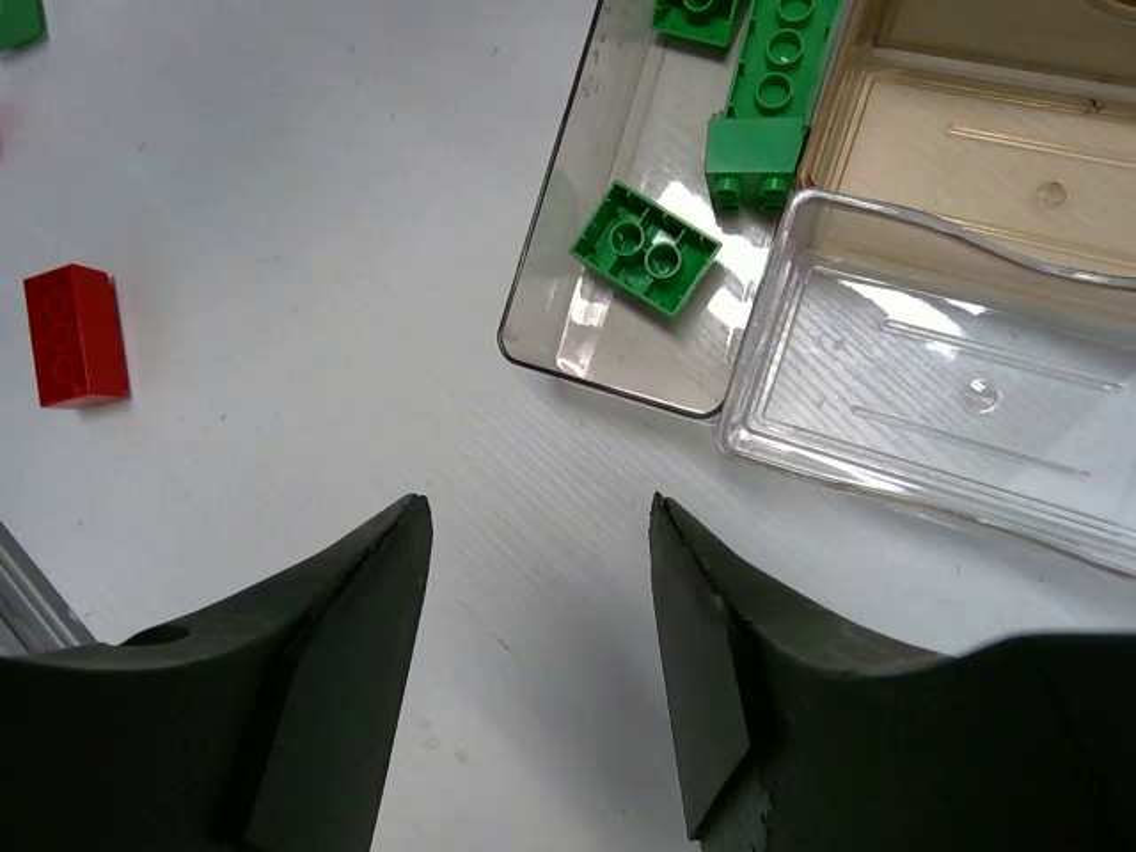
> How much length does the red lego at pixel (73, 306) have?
It's about 0.066 meters long.
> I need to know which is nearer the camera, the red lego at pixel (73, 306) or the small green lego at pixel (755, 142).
That's the small green lego.
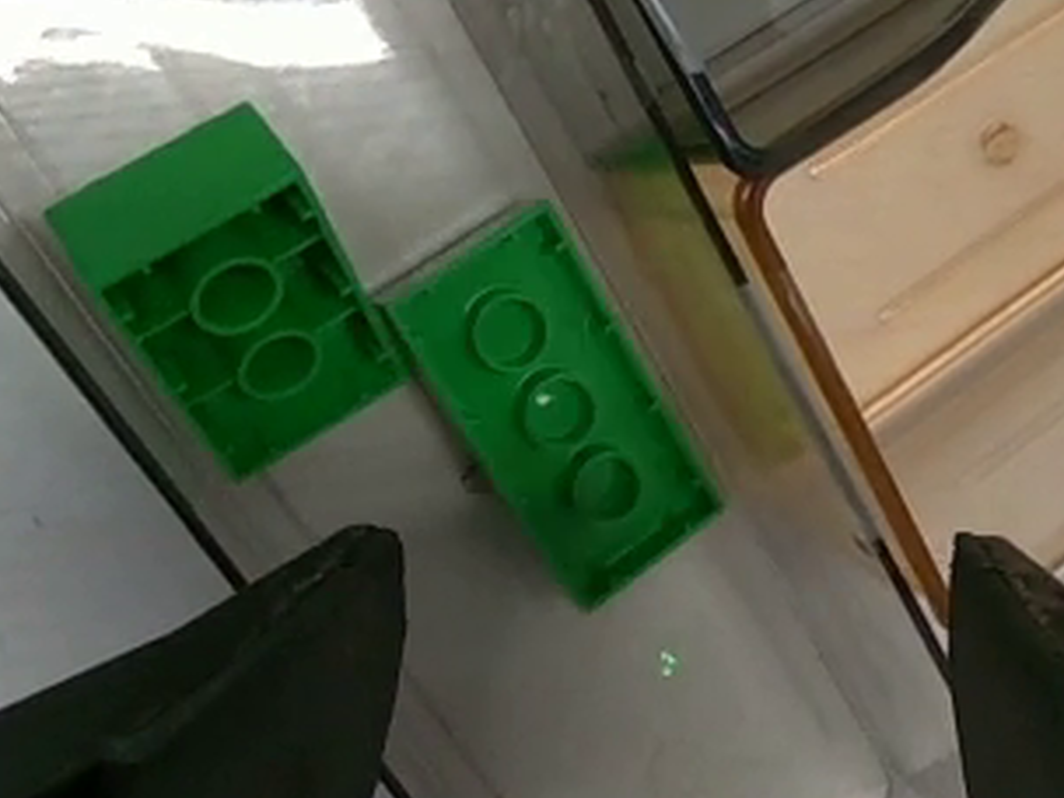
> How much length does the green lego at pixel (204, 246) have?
It's about 0.050 meters long.
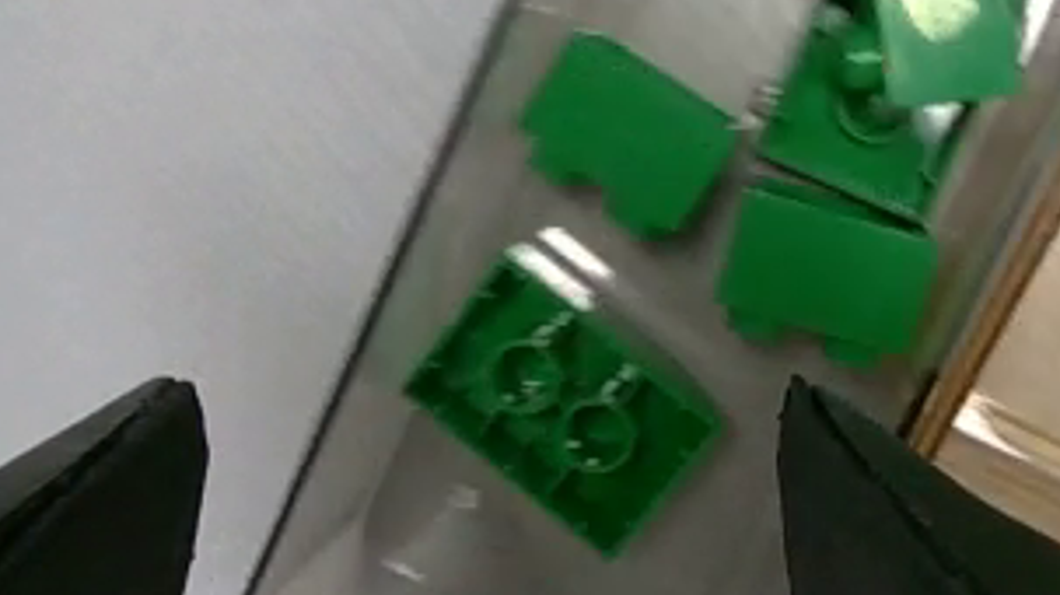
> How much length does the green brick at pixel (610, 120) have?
It's about 0.032 meters long.
